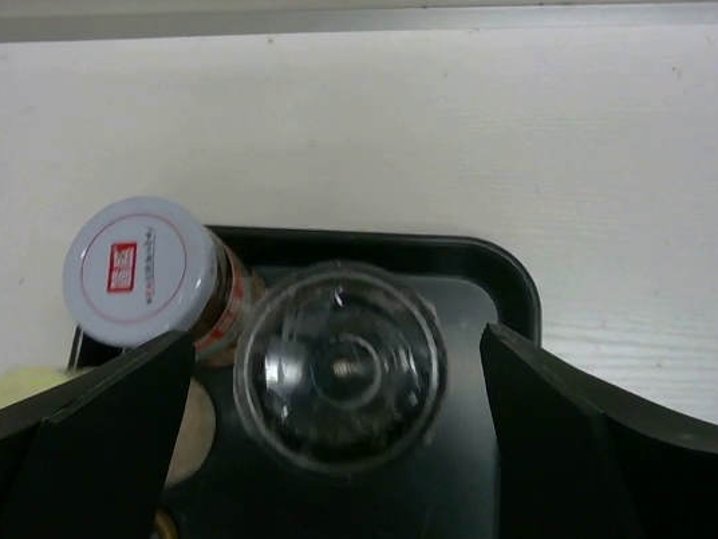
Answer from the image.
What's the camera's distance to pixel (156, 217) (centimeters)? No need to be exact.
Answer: About 21 centimeters from the camera.
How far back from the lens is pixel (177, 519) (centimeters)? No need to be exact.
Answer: I'd say 27 centimeters.
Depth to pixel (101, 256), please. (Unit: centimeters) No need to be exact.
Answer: 21 centimeters from the camera.
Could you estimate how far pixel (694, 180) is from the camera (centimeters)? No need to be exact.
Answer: Its depth is about 29 centimeters.
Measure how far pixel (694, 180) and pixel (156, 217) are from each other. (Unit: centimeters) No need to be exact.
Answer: Looks like 28 centimeters.
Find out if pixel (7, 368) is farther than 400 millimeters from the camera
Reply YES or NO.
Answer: NO
